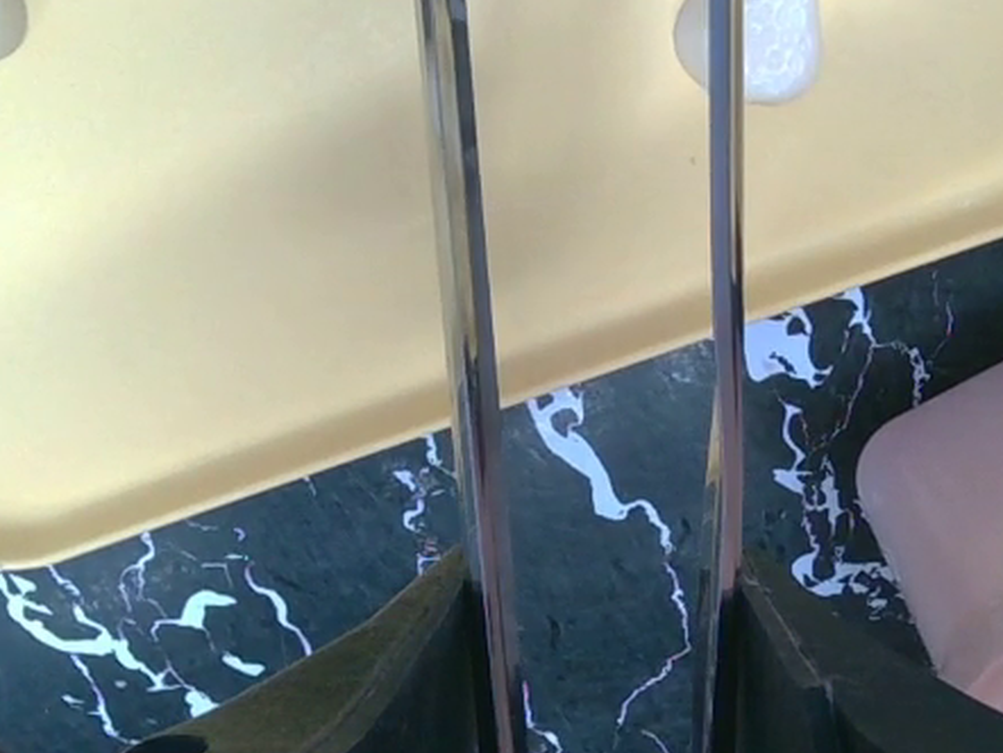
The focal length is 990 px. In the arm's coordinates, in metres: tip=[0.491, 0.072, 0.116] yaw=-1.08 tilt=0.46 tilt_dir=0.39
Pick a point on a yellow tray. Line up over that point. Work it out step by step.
Yellow tray: at (57, 264)
Spot straight below the gripper: (585, 376)
Gap right in the picture ≈ -0.115 m
Gap up in the picture ≈ 0.027 m
Picture right, in the arm's axes = (cos(yaw), sin(yaw)) = (cos(-1.08), sin(-1.08)) = (0.471, -0.882)
Picture up, in the arm's axes = (-sin(yaw), cos(yaw)) = (0.882, 0.471)
Move = gap right * picture right + gap up * picture up = -0.115 * (0.471, -0.882) + 0.027 * (0.882, 0.471) = (-0.030, 0.114) m
New position = tip + move = (0.491, 0.072) + (-0.030, 0.114) = (0.461, 0.186) m
Distance to move = sqrt((-0.030)^2 + 0.114^2) = 0.118 m
Lined up already (within 0.02 m)? 0.118 >= 0.02, so no
